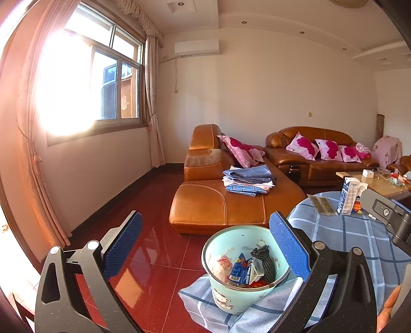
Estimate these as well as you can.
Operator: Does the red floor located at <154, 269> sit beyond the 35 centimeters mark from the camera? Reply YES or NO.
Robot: YES
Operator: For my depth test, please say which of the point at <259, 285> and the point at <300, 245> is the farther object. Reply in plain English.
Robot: The point at <259, 285>, I'd say.
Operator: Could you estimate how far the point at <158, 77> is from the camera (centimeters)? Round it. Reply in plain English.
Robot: Roughly 254 centimeters from the viewpoint.
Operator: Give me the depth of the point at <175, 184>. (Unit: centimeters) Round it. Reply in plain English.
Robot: Approximately 229 centimeters.
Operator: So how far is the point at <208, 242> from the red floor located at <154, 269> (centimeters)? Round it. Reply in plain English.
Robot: They're about 76 centimeters apart.
